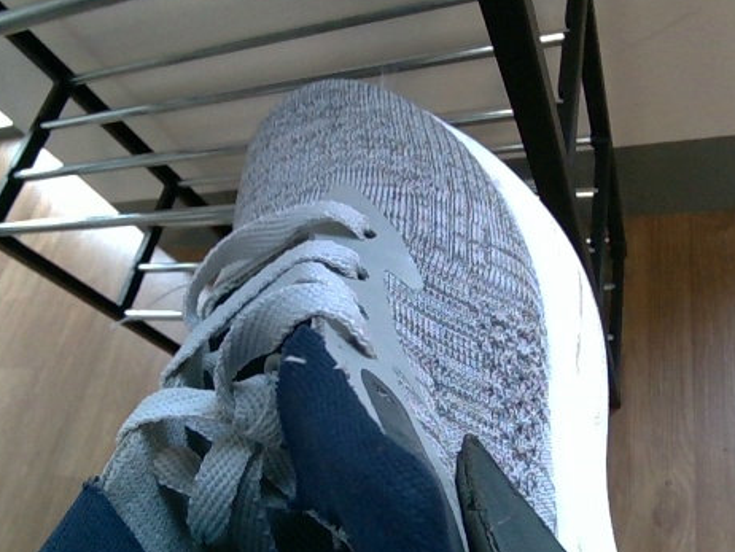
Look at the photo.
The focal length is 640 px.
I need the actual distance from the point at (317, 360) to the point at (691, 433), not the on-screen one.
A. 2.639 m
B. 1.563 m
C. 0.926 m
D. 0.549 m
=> D. 0.549 m
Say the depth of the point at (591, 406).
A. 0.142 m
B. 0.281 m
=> A. 0.142 m
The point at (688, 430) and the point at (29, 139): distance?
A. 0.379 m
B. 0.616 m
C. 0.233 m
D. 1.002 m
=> B. 0.616 m
